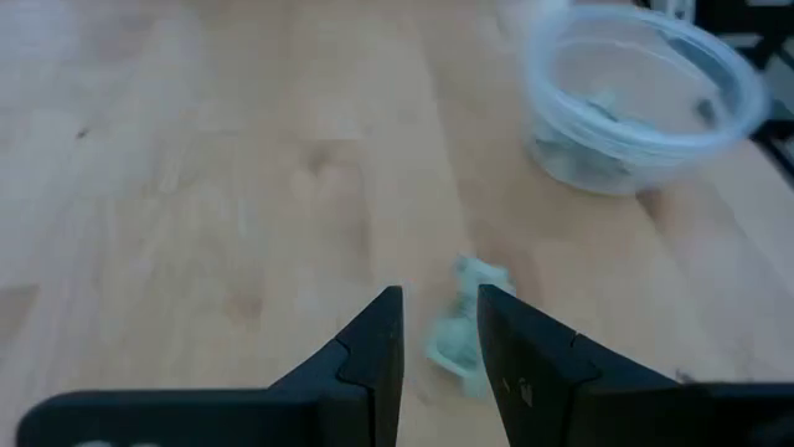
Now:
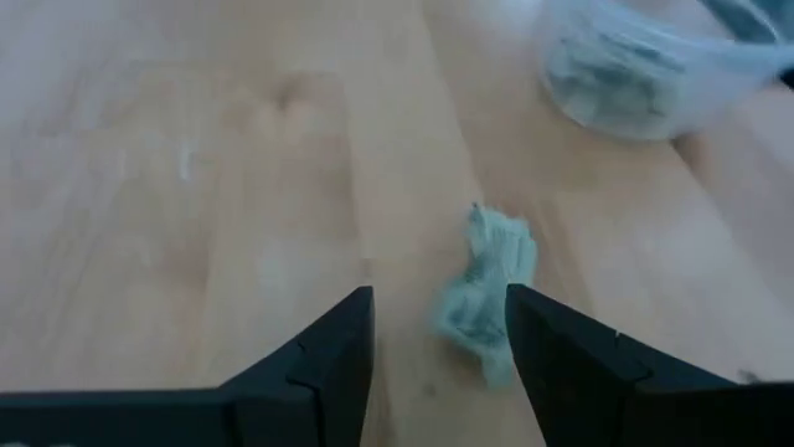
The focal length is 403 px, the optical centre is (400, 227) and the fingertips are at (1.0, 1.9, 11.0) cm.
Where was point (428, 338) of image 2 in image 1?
[421, 361]
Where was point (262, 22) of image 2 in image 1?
[298, 93]
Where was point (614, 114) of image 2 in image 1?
[590, 174]
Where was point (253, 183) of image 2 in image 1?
[292, 234]
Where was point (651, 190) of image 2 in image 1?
[616, 240]
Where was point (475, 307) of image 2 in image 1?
[459, 338]
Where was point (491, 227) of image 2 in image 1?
[476, 274]
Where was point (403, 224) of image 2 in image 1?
[407, 269]
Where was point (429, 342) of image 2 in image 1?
[422, 365]
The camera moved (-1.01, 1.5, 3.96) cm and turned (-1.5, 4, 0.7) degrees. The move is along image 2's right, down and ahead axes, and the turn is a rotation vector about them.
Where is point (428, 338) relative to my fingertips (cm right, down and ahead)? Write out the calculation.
Same point in image 1: (421, 361)
Lens distortion: small
Without the rotation = (421, 361) rotated by (1.5, -4, -0.7) degrees = (394, 349)
Shift in x = 394 - 428 = -34 px
Pixels from centre = 394 - 400 = -6 px
Depth = (focal length * move right - pixels from centre * move ahead) / shift = (403 * (-1.01) - (-6) * 3.96) / (-34) = (-407.03 - (-23.76)) / (-34) = -383.27 / (-34) = 11.3 cm
Right of the camera = (x - centre x) * depth / focal length = (428 - 400) * 11.3 / 403 = 0.8 cm
Down from the camera = (y - centre y) * depth / focal length = (338 - 227) * 11.3 / 403 = 3.1 cm
From the fingertips = (right, down, depth) - fingertips = (0.8, 3.1, 11.3) - (1.0, 1.9, 11.0) = (-0.2, 1.2, 0.3) cm
If I closed now, would that point be between the fingertips? maybe
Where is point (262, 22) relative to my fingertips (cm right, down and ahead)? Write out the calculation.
Same point in image 1: (298, 93)
Lens distortion: small
Without the rotation = (298, 93) rotated by (1.5, -4, -0.7) degrees = (265, 80)
Shift in y = 80 - 22 = 58 px
Pixels from centre = 80 - 227 = -147 px
Depth = (focal length * move down - pixels from centre * move ahead) / shift = (403 * 1.5 - (-147) * 3.96) / 58 = (604.5 - (-582.12)) / 58 = 1186.62 / 58 = 20.5 cm
Right of the camera = (x - centre x) * depth / focal length = (262 - 400) * 20.5 / 403 = -7.0 cm
Down from the camera = (y - centre y) * depth / focal length = (22 - 227) * 20.5 / 403 = -10.4 cm
From the fingertips = (right, down, depth) - fingertips = (-7.0, -10.4, 20.5) - (1.0, 1.9, 11.0) = (-8.0, -12.3, 9.5) cm
If I closed now, would that point be between the fingertips? no
